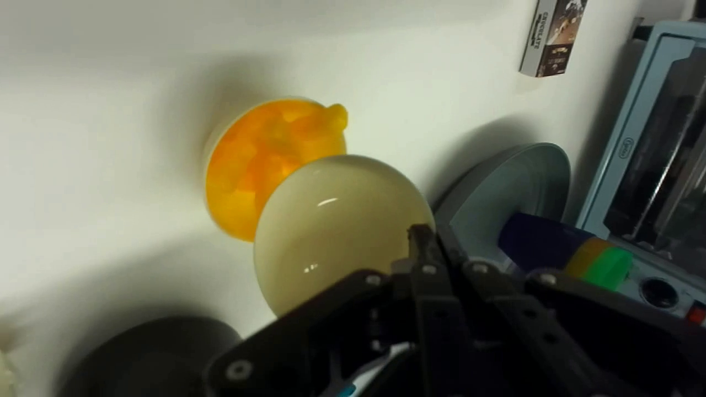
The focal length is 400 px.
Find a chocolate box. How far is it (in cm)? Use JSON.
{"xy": [552, 39], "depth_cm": 34.4}
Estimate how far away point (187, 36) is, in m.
0.192
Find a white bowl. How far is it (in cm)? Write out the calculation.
Pixel: (341, 237)
Edges: (253, 256), (418, 190)
Size in pixels = √((418 - 253)² + (256 - 190)²) = 178 px
Actual size ≈ 7.8 cm
Depth = focal length · actual size / size in pixels = 400 · 7.8 / 178 = 17.5 cm
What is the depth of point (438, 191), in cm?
38.1
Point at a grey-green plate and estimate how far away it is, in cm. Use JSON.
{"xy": [524, 176], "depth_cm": 44.7}
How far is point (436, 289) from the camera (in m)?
0.112
